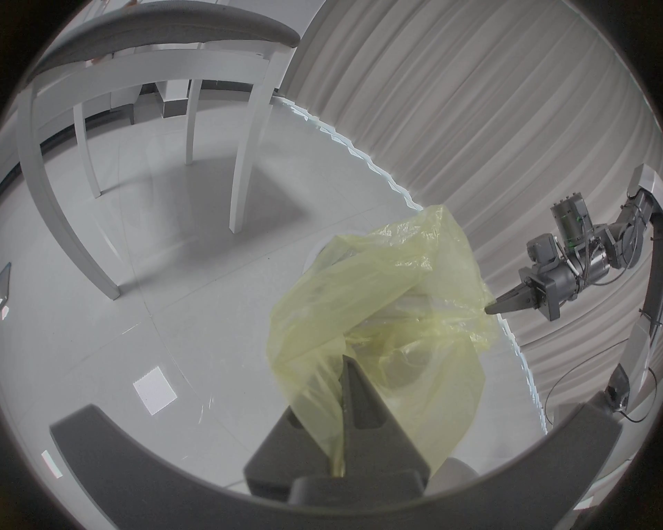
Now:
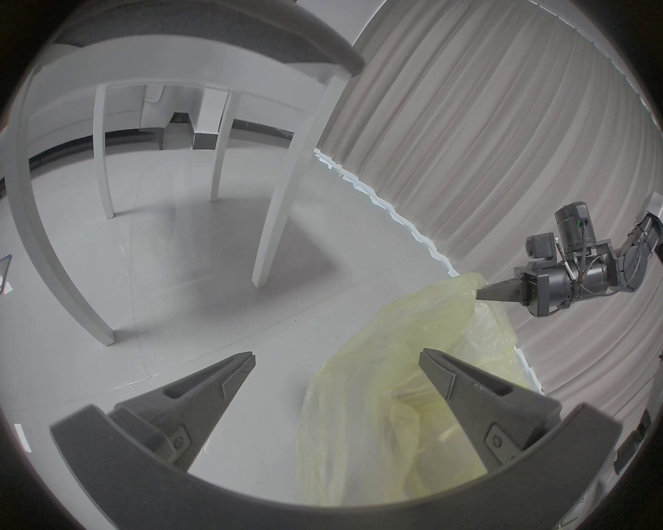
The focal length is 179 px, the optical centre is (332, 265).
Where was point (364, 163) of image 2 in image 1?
[341, 114]
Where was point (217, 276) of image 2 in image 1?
[199, 229]
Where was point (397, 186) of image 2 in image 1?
[374, 136]
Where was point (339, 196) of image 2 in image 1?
[312, 148]
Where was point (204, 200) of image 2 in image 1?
[179, 165]
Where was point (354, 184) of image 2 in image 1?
[331, 135]
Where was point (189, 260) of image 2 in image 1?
[174, 219]
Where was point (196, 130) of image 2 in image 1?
[165, 99]
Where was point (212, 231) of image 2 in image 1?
[191, 191]
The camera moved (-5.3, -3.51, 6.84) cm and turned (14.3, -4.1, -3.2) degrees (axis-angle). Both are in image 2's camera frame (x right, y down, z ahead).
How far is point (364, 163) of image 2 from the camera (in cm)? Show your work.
Match in image 1: (341, 114)
Lens distortion: too large to triangulate
Depth ≈ 145.1 cm
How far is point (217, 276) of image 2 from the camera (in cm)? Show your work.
Match in image 1: (199, 229)
Lens distortion: too large to triangulate
Depth ≈ 36.1 cm
